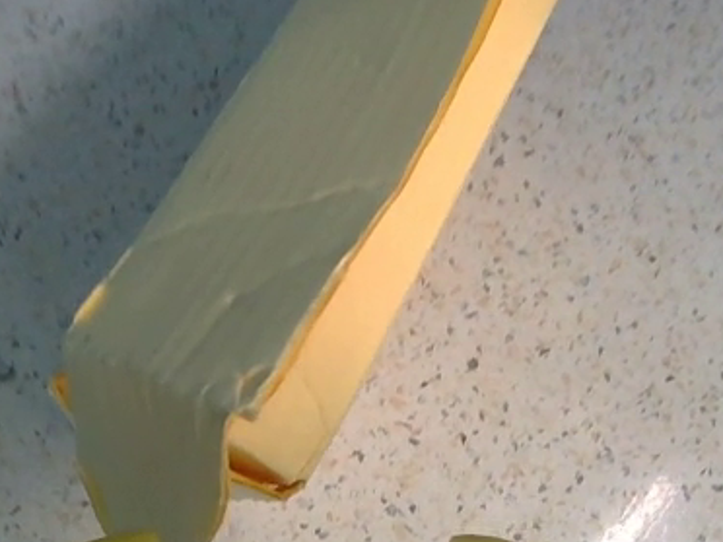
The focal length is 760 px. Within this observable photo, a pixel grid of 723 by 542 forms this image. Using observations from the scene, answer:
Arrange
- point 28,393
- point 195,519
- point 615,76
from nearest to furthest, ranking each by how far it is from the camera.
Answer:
point 195,519, point 28,393, point 615,76

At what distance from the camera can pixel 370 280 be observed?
0.406ft

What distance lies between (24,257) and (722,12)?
27.2 cm

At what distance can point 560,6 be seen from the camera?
0.944ft

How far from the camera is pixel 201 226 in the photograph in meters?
0.109

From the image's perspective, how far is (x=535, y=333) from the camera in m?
0.244

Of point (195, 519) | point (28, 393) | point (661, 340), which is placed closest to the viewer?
point (195, 519)

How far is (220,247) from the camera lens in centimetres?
10.6

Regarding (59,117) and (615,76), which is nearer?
(59,117)

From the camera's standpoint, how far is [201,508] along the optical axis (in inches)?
3.89

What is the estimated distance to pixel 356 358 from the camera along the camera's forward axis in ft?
0.402

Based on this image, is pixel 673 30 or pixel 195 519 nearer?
pixel 195 519

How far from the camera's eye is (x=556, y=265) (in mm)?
253

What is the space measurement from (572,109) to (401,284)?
0.171 metres

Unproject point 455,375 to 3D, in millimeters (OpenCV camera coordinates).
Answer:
(28, 32, 233)

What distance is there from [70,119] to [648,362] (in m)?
0.198

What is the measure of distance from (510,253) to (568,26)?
9.5 centimetres

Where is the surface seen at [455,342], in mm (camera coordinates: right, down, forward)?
(29, 22, 236)

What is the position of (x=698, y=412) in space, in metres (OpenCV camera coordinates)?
(0.107, 0.045, 0.249)

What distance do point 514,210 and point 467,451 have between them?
8.1 cm

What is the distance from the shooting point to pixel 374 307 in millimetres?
125

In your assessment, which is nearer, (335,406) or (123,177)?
(335,406)

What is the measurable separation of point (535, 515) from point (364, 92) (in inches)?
6.13
